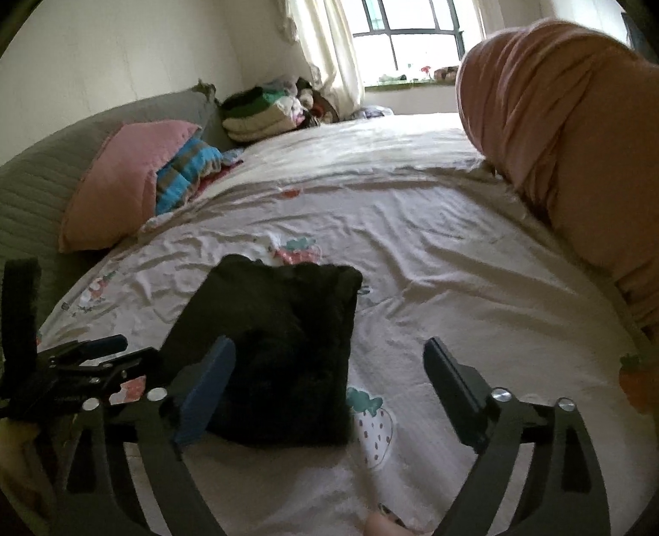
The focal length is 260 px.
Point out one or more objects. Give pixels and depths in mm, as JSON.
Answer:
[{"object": "pink pillow", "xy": [113, 181], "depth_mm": 599}]

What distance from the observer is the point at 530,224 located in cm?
30.3

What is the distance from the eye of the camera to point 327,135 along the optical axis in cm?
121.7

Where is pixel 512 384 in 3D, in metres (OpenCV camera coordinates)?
(0.160, 0.102, 0.171)

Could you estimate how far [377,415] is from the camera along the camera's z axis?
7.43 inches

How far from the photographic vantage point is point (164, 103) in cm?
112.9

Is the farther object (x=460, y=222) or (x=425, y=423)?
(x=460, y=222)

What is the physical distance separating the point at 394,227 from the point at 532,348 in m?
0.277

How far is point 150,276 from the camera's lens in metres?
0.475

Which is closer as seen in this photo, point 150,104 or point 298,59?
point 150,104

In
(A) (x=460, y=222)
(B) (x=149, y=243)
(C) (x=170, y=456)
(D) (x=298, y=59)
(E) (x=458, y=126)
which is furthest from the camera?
(D) (x=298, y=59)

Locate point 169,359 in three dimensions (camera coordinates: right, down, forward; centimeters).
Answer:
(-15.7, 8.9, 21.1)

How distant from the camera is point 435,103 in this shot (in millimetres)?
2134

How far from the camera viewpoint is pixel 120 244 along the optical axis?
65.8 cm

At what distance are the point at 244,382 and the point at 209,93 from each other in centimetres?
200.0

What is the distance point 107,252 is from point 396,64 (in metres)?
3.368

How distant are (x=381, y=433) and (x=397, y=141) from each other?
3.092ft

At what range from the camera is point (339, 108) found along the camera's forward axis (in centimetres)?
216.1
